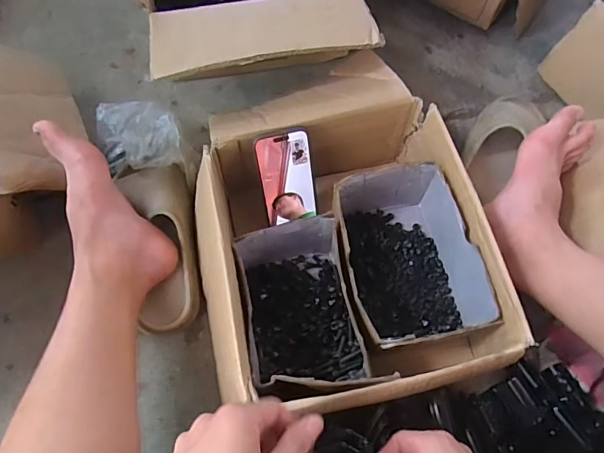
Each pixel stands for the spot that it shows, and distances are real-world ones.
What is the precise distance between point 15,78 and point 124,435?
1.640 feet

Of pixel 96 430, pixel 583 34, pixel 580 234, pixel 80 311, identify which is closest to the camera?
pixel 96 430

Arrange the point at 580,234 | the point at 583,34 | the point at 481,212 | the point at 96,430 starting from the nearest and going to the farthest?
the point at 96,430
the point at 481,212
the point at 580,234
the point at 583,34

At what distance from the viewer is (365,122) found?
584 mm

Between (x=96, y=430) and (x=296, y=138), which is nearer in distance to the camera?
(x=96, y=430)

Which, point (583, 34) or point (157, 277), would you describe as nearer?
point (157, 277)

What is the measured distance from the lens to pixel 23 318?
0.589m

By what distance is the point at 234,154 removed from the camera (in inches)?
21.85

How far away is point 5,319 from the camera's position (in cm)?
58.0

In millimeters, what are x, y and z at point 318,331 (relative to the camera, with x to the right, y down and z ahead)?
(20, 129, 541)

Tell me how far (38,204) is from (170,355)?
0.281 meters

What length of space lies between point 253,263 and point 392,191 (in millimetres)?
213

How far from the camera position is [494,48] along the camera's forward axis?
800 mm

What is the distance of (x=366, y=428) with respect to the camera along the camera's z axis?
0.486m

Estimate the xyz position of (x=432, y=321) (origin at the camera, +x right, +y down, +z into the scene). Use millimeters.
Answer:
(165, 120, 557)

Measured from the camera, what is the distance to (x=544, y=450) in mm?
495

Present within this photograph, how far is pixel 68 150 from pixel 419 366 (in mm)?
493

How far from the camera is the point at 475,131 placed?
0.661 metres

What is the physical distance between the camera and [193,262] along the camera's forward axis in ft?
1.883

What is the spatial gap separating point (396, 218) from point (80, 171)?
1.359 feet

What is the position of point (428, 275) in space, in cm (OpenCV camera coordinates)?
(16.8, 6.6, 58.9)

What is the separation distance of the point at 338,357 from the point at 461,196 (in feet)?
0.799

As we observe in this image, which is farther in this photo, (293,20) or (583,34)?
(583,34)
